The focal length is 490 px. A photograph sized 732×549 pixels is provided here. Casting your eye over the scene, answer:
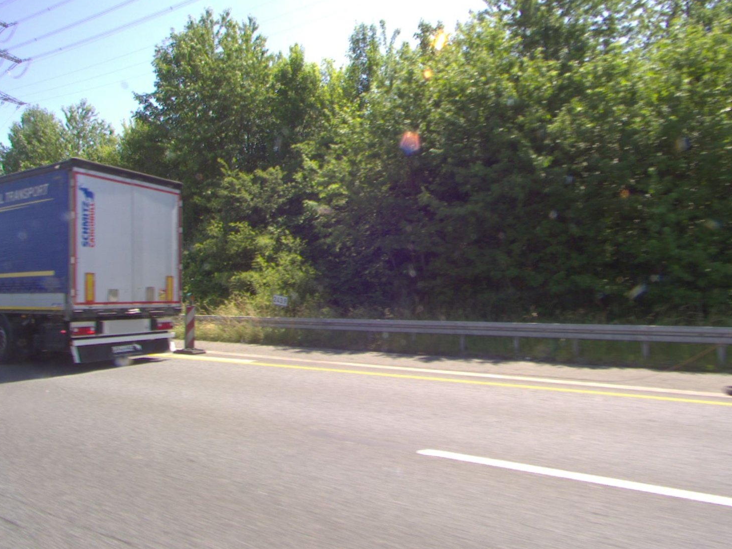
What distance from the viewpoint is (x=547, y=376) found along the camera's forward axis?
8806 mm

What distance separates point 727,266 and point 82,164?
45.7 ft

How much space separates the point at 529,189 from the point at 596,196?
1.66m

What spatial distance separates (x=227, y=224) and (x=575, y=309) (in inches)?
545

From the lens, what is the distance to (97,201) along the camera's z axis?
9437mm

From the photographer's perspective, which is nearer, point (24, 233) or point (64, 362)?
point (24, 233)

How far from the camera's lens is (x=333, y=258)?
18076 millimetres

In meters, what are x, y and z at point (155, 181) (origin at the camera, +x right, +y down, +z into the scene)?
(-4.44, -1.87, 10.41)

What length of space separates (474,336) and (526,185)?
4.05m

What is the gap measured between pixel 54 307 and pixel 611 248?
1320 centimetres

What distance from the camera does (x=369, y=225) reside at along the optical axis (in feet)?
65.5

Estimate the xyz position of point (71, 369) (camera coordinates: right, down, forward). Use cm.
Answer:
(-596, 186, 990)

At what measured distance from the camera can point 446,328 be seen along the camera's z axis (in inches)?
488

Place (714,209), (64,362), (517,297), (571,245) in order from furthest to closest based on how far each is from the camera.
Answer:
(517,297), (571,245), (714,209), (64,362)

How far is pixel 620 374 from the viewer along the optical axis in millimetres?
8932

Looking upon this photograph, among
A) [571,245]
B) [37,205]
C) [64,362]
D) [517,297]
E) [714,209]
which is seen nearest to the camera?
[37,205]

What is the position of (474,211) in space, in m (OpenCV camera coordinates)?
(3.09, -1.71, 13.89)

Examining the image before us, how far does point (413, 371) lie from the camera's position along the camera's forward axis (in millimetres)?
9498

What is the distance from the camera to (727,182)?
1171 centimetres

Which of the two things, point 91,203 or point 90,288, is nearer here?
point 90,288

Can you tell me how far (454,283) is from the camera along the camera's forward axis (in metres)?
17.8

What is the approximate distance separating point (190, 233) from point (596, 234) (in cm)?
1010

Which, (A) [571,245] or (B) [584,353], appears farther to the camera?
(A) [571,245]
